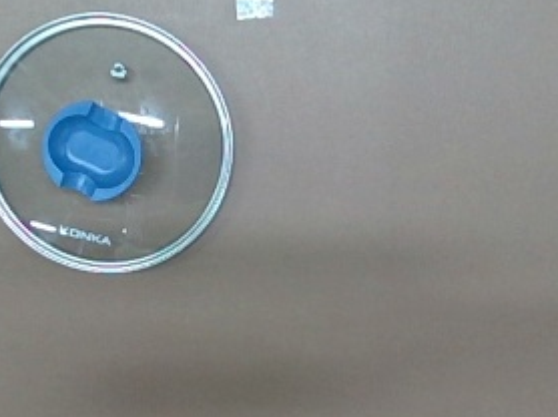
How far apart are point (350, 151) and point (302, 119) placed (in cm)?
4.0

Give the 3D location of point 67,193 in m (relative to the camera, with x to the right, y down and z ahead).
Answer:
(-0.145, -0.010, 0.533)

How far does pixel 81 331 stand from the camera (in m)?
0.55

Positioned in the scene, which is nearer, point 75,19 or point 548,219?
point 75,19

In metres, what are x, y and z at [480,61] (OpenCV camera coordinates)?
(0.134, -0.097, 0.542)

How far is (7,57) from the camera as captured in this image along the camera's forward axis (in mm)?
513

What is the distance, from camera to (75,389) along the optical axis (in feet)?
1.82

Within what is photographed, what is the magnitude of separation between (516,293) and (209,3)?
0.29 m

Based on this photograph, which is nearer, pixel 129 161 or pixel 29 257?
pixel 129 161

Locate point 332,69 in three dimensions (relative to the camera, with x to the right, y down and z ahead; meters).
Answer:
(0.035, -0.091, 0.536)

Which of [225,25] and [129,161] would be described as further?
[225,25]

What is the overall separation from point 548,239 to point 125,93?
0.31 m

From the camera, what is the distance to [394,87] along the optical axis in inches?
21.27

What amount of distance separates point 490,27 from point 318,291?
0.693 ft

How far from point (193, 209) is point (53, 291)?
0.382ft

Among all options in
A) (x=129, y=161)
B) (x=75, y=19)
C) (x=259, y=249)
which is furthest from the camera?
(x=259, y=249)

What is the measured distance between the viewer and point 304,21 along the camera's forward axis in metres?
0.53

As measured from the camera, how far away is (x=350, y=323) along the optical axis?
561 mm

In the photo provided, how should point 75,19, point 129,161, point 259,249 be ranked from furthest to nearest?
1. point 259,249
2. point 75,19
3. point 129,161

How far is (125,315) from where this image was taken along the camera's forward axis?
549mm

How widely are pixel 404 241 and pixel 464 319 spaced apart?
7.5cm

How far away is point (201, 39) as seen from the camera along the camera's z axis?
52.7 centimetres

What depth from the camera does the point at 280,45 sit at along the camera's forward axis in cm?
53.1
